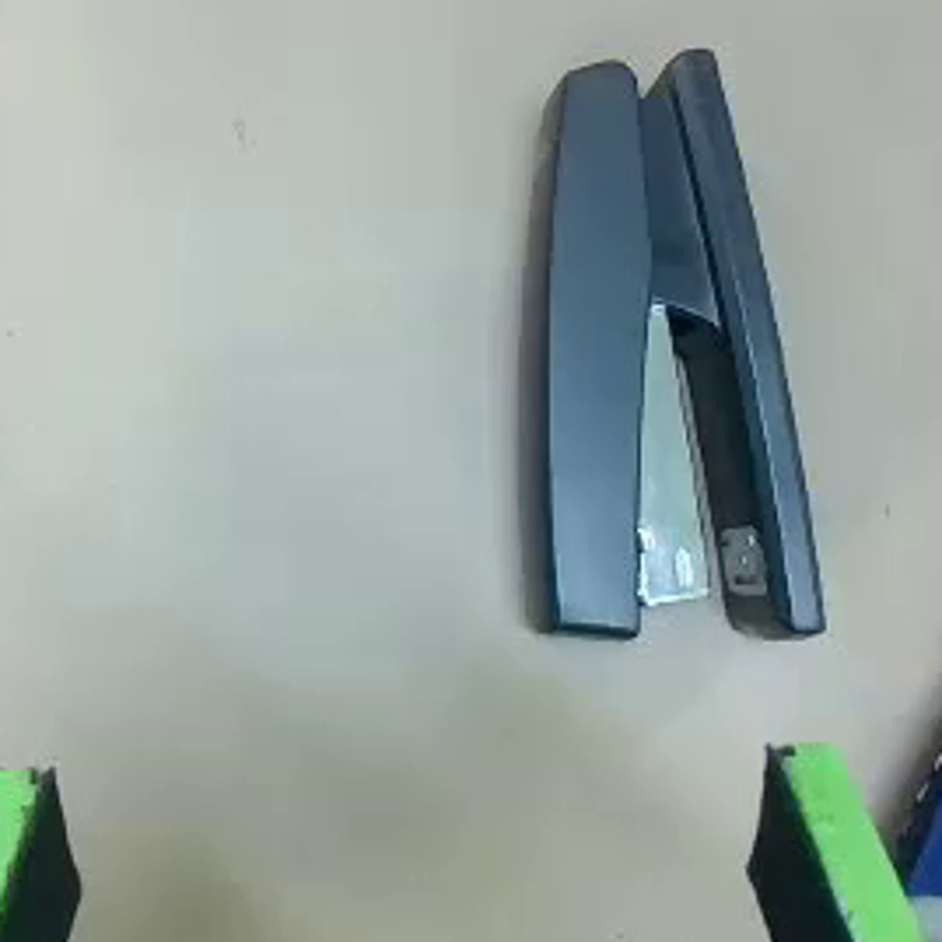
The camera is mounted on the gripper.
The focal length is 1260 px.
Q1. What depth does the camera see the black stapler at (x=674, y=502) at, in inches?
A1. 9.4 in

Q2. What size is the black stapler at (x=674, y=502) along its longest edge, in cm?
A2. 10.3 cm

